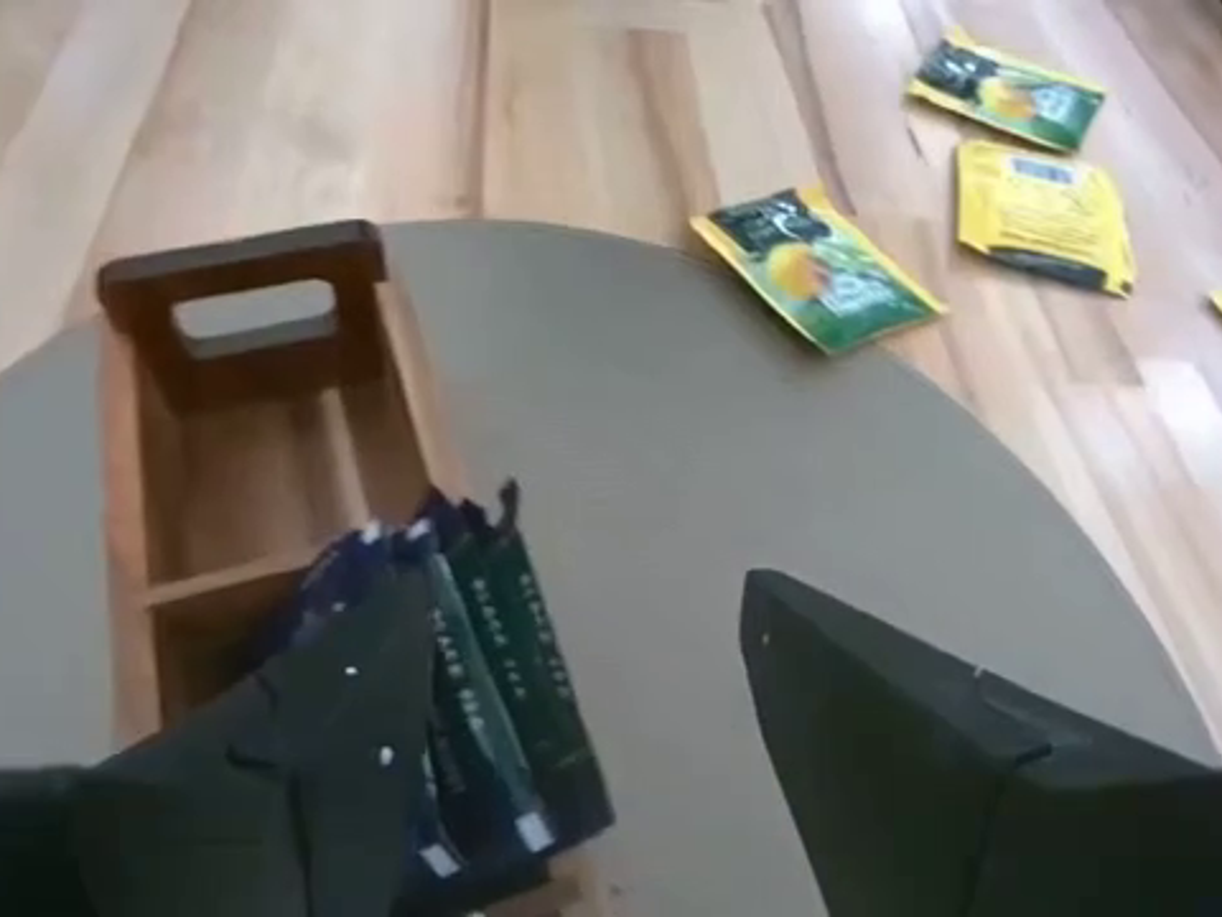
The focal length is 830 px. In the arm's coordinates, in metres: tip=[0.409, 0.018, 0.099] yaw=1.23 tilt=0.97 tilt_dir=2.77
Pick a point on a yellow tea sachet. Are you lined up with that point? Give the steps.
Yellow tea sachet: pixel (1039, 202)
Going straight down, the gripper lands at: (571, 702)
Gap right in the image ≈ 0.200 m
Gap up in the image ≈ 0.225 m
Image right, in the arm's axes = (cos(yaw), sin(yaw)) = (cos(1.23), sin(1.23)) = (0.334, 0.942)
Image up, in the arm's axes = (-sin(yaw), cos(yaw)) = (-0.942, 0.334)
Move = gap right × image right + gap up × image up = 0.200 × (0.334, 0.942) + 0.225 × (-0.942, 0.334) = (-0.145, 0.264) m
Goal = tip + move = (0.409, 0.018) + (-0.145, 0.264) = (0.264, 0.282) m
Length of the move = √((-0.145)² + 0.264²) = 0.301 m
Lined up (within 0.02 m)? 0.301 ≥ 0.02, so no
